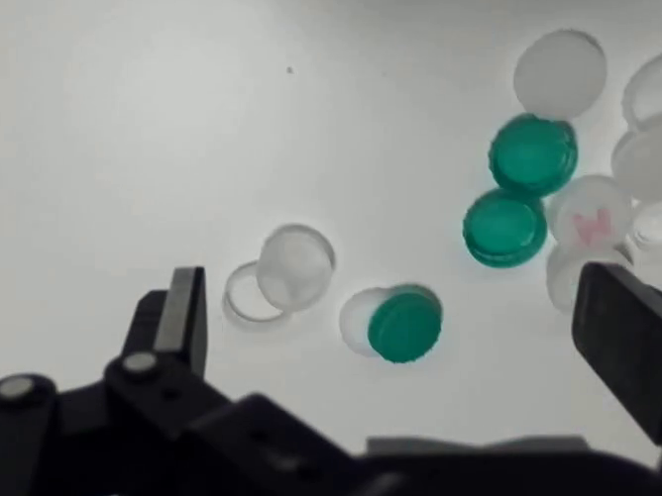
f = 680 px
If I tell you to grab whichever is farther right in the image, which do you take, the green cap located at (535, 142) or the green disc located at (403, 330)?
The green cap

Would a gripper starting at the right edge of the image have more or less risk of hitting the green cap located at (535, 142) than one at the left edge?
More

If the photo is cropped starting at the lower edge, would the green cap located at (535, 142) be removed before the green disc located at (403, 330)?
No

